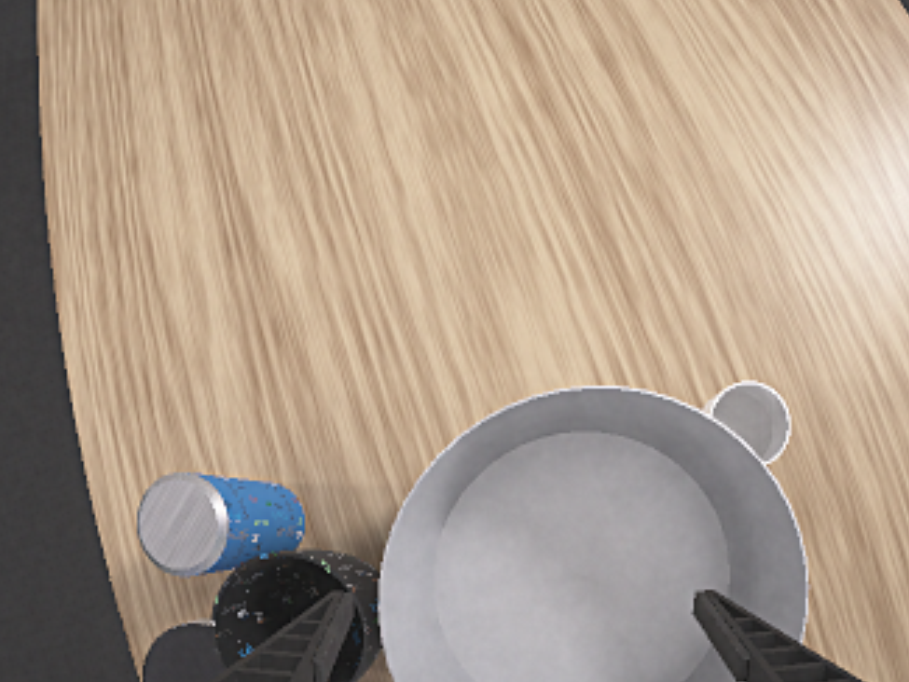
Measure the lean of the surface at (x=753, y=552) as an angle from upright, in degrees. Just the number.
5

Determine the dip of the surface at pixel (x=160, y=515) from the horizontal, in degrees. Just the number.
0

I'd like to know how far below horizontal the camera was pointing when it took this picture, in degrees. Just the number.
76

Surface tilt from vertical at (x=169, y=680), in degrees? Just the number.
90

